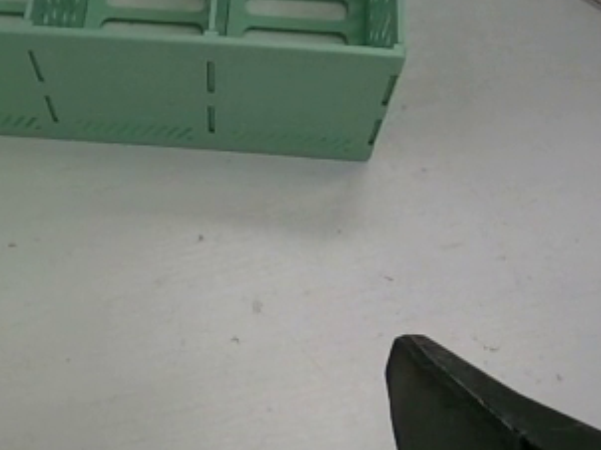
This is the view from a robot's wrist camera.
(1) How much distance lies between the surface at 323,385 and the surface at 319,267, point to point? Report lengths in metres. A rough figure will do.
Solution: Estimated: 0.06 metres.
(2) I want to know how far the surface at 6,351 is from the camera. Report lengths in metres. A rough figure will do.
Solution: About 0.36 metres from the camera.
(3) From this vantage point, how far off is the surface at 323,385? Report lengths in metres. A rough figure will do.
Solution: 0.36 metres or so.
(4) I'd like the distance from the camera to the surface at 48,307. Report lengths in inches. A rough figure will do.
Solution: Close to 14 inches.
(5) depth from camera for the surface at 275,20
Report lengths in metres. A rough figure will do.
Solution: Somewhere near 0.44 metres.
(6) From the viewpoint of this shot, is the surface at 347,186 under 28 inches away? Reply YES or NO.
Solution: YES
